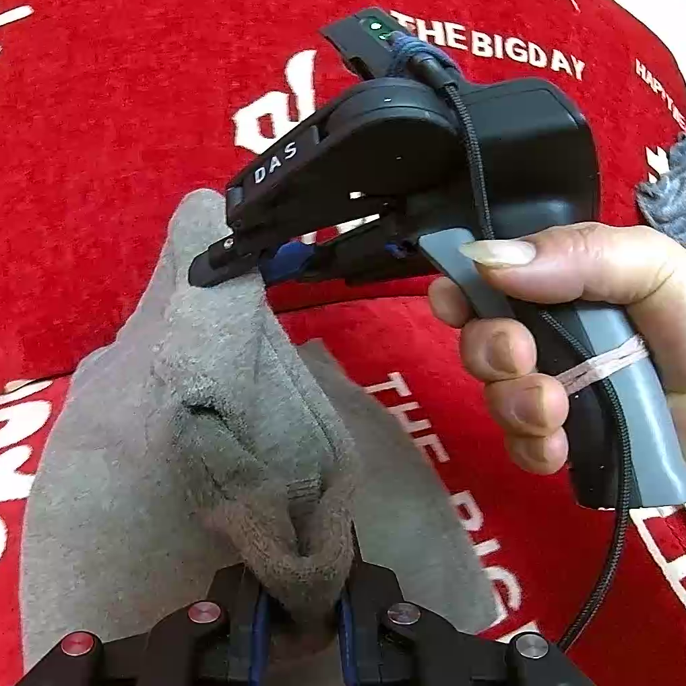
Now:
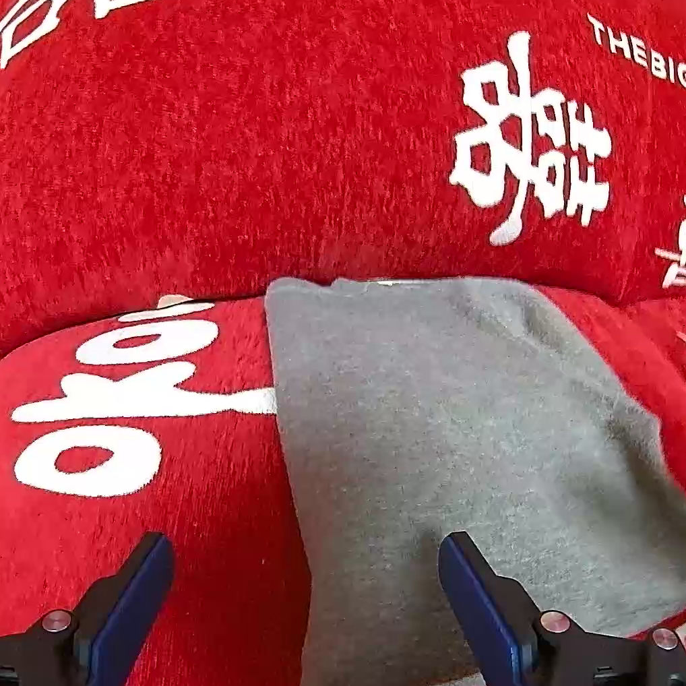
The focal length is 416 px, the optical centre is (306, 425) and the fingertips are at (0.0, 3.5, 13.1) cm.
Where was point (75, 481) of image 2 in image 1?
out of view
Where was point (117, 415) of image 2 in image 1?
out of view
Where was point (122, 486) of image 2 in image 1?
out of view
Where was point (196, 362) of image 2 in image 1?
[32, 444]
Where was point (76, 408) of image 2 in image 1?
out of view
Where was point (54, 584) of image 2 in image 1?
out of view
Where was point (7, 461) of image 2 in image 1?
out of view
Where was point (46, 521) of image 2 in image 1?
out of view
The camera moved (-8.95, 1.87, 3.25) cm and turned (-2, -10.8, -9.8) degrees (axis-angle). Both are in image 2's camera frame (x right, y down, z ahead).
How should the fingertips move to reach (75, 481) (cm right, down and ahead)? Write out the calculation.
Same point in image 1: out of view, so can't triangulate
Depth by eye ≈ 23.0 cm
Right of the camera ≈ -14.4 cm
Down from the camera ≈ 3.5 cm
From the fingertips = (right, down, depth) - fingertips = (-14.4, 3.5, 23.0) - (0.0, 3.5, 13.1) = (-14.4, 0.0, 9.9) cm
If I closed now, would that point be between the fingertips? no
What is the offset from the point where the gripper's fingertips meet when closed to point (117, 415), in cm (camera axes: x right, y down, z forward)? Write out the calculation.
Same point in image 1: out of view, so can't triangulate
Depth by eye ≈ 27.1 cm
Right of the camera ≈ -13.2 cm
Down from the camera ≈ -0.7 cm
From the fingertips = (right, down, depth) - fingertips = (-13.2, -0.7, 27.1) - (0.0, 3.5, 13.1) = (-13.2, -4.2, 14.0) cm
If I closed now, would that point be between the fingertips? no
